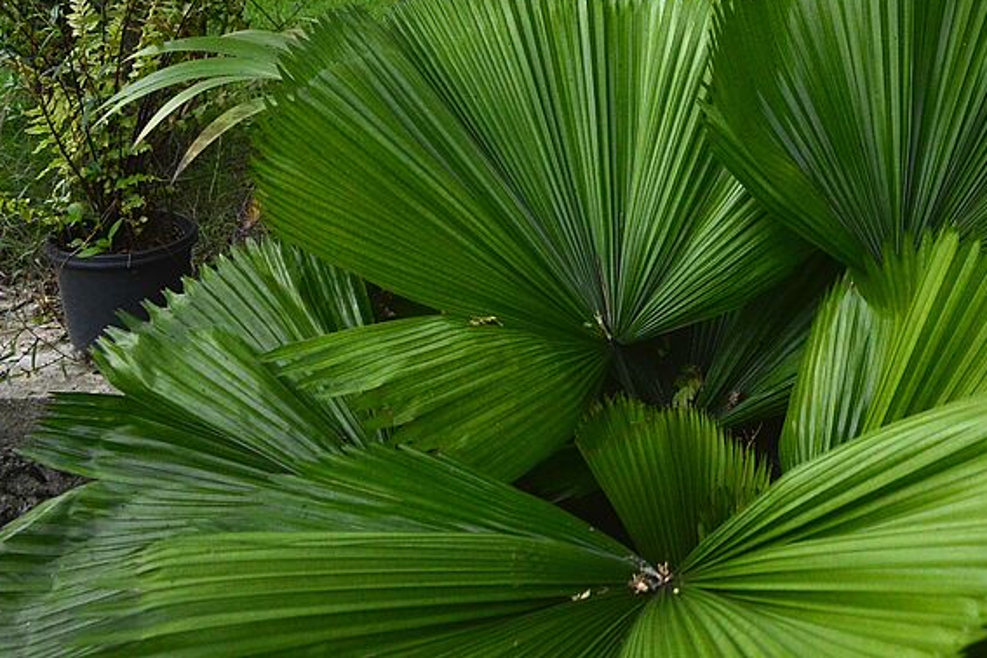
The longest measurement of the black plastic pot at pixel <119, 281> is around 0.8 ft.
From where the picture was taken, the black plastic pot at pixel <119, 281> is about 10.9 ft away.
